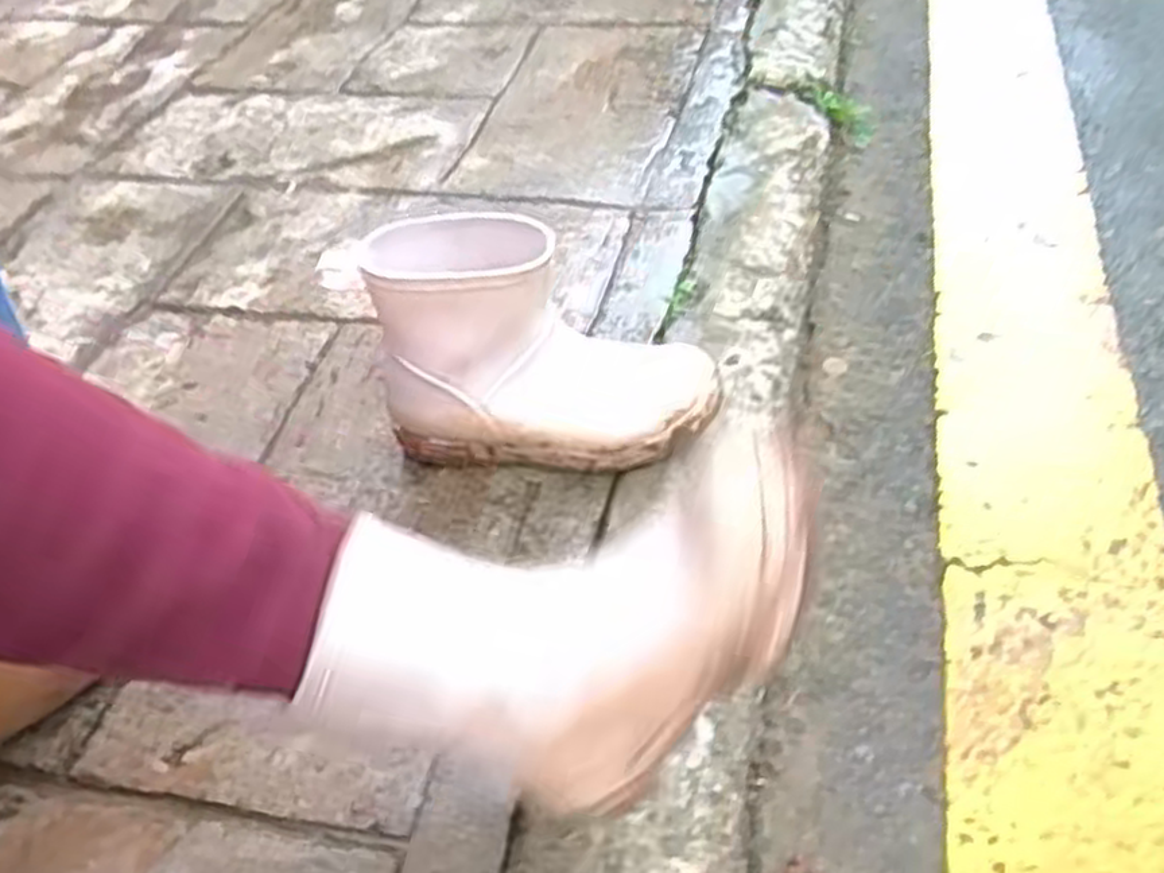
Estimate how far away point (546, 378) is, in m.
0.612
